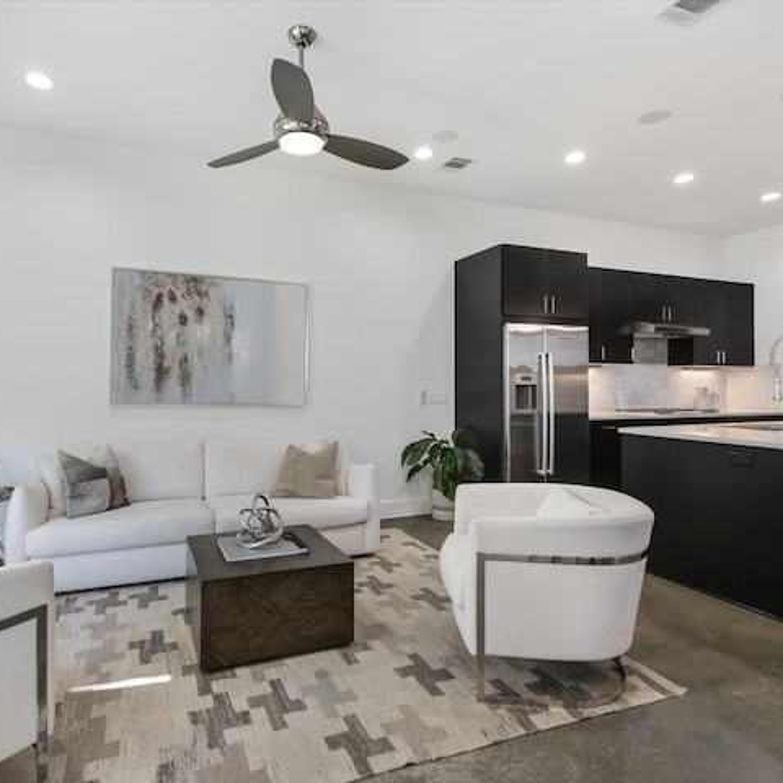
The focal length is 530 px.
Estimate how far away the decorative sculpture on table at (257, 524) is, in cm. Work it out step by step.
Edges: (259, 493), (259, 548)
Physical size ≈ 29.4 cm
Size in the image = 548 - 493 = 55 px
Depth = focal length · physical size / size in the image = 530 · 29.4 / 55 = 283.3 cm
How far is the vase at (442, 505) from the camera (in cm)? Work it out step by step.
Edges: (439, 490), (439, 521)
Physical size ≈ 28.8 cm
Size in the image = 521 - 490 = 31 px
Depth = focal length · physical size / size in the image = 530 · 28.8 / 31 = 492.4 cm
